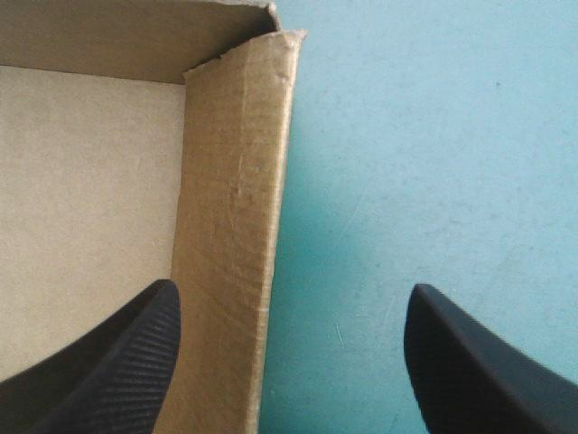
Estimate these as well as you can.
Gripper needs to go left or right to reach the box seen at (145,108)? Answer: left
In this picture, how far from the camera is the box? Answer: roughly 230 mm
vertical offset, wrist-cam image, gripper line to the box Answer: 34 mm up
